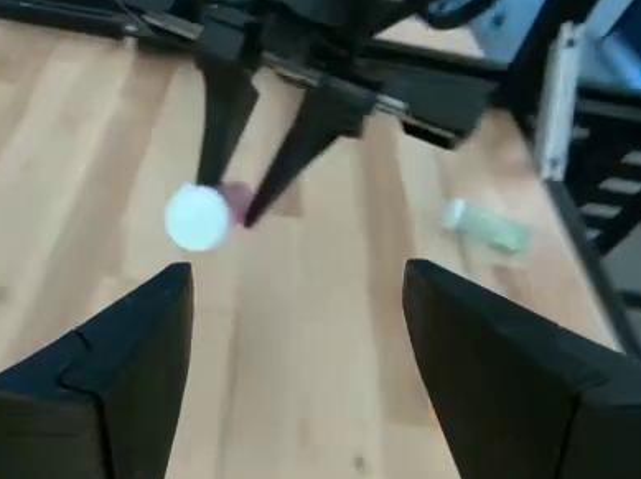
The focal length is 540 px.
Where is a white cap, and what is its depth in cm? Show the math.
Pixel: (198, 214)
Opposite edges: (165, 218), (231, 218)
Size in the image = 231 - 165 = 66 px
Real size ≈ 2.7 cm
Distance = focal length × real size / size in the image = 540 × 2.7 / 66 = 22.1 cm
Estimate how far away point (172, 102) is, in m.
0.497
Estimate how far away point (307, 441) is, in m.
0.295
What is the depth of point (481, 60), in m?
0.624
